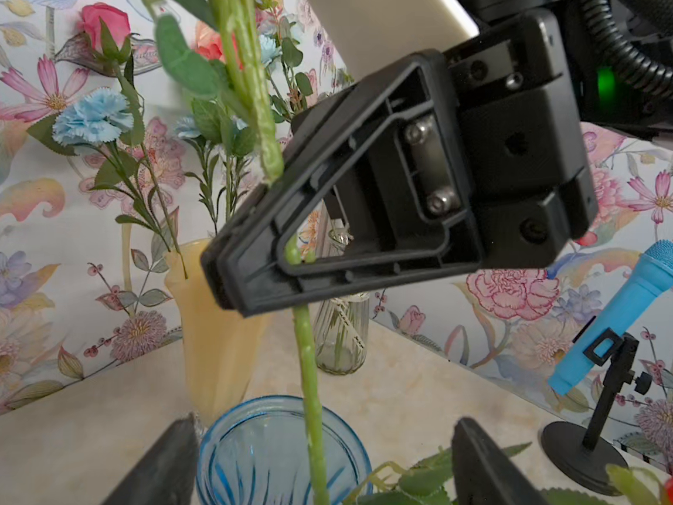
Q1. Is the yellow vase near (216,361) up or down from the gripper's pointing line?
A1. Down

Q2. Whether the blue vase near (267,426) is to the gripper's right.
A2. Nope

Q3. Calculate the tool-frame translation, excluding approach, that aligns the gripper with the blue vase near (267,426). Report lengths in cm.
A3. Left by 3.7 cm, then down by 13.4 cm

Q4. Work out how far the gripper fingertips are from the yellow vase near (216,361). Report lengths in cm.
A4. Around 35.8 cm

